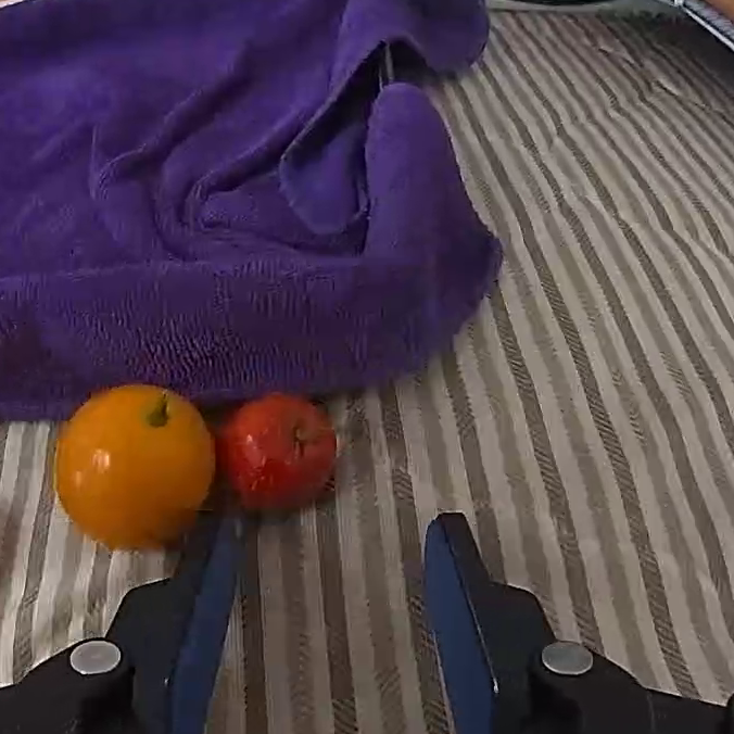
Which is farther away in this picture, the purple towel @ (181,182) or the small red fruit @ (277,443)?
purple towel
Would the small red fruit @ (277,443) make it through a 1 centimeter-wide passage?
no
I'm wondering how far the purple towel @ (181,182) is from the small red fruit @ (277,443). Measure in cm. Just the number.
10.4
